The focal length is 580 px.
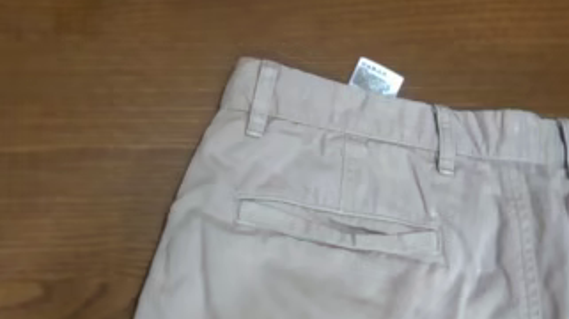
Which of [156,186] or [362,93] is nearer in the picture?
[156,186]

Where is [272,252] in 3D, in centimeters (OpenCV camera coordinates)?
(-0.8, 6.4, 39.3)

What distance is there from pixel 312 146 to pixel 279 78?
5.6 cm

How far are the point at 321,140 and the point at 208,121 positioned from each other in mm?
82

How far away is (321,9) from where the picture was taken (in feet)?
1.46

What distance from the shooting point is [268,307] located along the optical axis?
0.38 m

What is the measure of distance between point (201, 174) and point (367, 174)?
11.9 cm

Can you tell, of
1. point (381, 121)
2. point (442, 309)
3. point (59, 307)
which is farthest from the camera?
point (381, 121)

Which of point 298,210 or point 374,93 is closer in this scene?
point 298,210

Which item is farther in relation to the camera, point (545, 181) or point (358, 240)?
point (545, 181)

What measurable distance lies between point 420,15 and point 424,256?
188 millimetres

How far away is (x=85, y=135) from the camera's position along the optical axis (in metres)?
0.40

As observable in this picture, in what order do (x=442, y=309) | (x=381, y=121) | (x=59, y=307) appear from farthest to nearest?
(x=381, y=121) > (x=442, y=309) > (x=59, y=307)

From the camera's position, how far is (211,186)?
1.309 feet

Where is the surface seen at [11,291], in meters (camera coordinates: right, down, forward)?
(-0.175, 0.085, 0.364)

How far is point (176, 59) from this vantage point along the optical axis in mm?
420

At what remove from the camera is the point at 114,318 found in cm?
36.8

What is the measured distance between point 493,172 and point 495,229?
0.141 feet

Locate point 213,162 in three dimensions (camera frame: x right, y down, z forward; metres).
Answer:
(-0.049, 0.002, 0.404)

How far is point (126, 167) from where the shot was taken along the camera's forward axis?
15.54 inches

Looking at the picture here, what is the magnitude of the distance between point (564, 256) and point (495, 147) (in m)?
0.10

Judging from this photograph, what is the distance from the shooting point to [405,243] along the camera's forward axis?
0.41m

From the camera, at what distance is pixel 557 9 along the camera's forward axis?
475 mm
